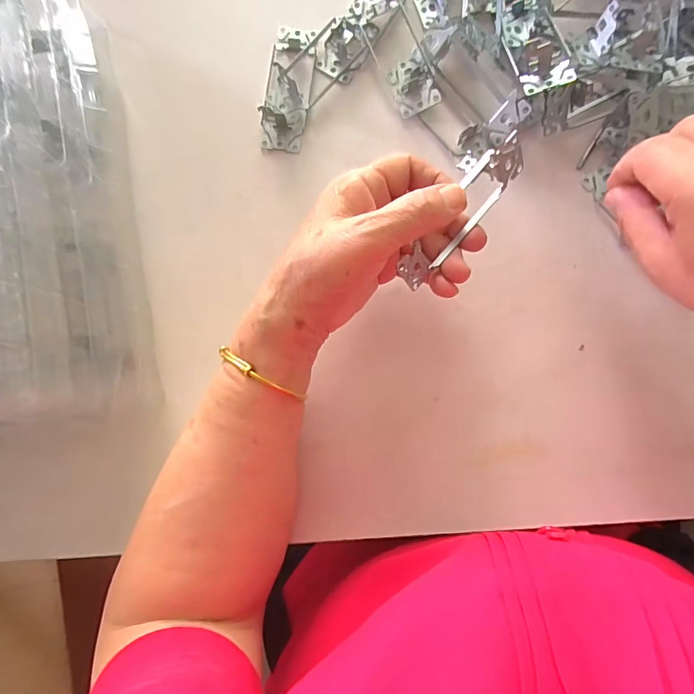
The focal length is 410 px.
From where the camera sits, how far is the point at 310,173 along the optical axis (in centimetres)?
33.5

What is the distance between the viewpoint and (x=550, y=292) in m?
0.315

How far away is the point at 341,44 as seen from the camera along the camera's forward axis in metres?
0.328

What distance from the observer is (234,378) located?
248 millimetres

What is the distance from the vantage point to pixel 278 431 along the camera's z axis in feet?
0.864

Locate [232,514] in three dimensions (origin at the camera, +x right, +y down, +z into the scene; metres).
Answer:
(-0.070, 0.103, 0.251)

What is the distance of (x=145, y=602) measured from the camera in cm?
24.5

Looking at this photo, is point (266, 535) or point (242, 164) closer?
point (266, 535)

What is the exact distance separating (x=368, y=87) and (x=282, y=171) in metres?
0.099

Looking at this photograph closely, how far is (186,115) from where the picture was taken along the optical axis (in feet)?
1.116

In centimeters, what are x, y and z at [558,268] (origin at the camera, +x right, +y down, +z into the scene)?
(16.3, -6.1, 31.5)

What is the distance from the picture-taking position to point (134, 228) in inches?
12.91

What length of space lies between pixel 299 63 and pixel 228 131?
0.082 m

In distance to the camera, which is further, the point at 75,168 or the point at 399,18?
the point at 399,18

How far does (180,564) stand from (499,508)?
21.9 centimetres

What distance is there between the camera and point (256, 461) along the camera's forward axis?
0.836 feet

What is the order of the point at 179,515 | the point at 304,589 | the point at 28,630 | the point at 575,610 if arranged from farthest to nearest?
the point at 28,630 > the point at 304,589 > the point at 179,515 > the point at 575,610

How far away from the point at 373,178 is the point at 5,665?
82.4cm

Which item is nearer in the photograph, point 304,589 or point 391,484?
point 391,484

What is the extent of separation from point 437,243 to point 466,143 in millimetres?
111

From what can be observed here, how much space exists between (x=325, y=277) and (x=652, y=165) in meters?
0.188

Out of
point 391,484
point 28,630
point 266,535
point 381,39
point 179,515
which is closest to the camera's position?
point 179,515

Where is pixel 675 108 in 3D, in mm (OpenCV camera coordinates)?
(237, -172, 295)
